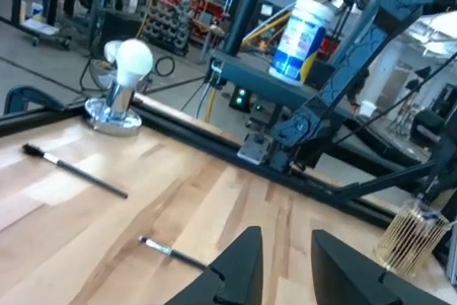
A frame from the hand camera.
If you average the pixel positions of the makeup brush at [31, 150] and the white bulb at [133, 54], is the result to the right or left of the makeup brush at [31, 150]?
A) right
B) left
A
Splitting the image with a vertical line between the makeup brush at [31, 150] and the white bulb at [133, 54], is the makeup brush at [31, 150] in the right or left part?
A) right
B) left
B
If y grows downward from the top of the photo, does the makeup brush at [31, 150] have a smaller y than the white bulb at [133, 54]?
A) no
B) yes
A
